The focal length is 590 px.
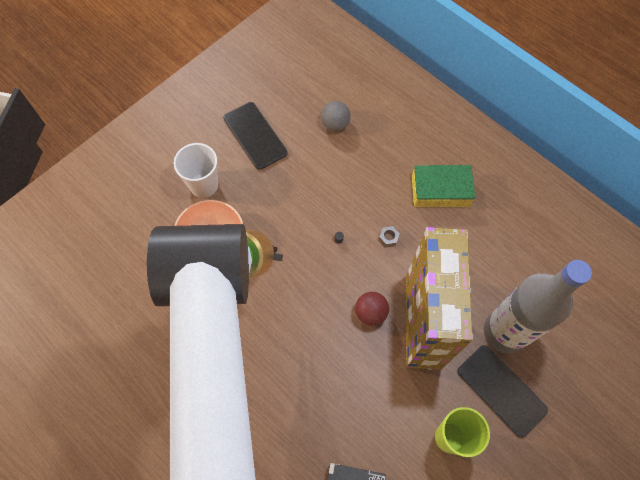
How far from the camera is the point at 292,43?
1.234 metres

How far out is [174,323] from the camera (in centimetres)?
59.8

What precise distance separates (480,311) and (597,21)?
1.597 metres

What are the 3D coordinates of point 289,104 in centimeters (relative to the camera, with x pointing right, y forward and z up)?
(-6.1, 117.5, 26.9)

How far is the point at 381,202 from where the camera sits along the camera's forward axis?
109.3 centimetres

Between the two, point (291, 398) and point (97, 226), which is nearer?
point (291, 398)

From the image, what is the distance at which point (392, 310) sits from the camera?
1.013 metres

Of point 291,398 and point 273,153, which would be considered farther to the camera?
point 273,153

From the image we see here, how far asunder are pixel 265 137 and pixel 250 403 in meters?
0.495

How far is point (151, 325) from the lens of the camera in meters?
1.000

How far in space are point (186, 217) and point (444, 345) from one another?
50.3cm

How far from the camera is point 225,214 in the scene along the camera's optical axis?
105.8 centimetres

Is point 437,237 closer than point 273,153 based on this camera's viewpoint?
Yes

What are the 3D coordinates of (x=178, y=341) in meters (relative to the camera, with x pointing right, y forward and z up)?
(-0.138, 0.575, -0.099)

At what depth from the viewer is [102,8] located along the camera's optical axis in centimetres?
212.4

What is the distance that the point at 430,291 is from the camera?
803mm

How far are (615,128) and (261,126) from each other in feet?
2.107
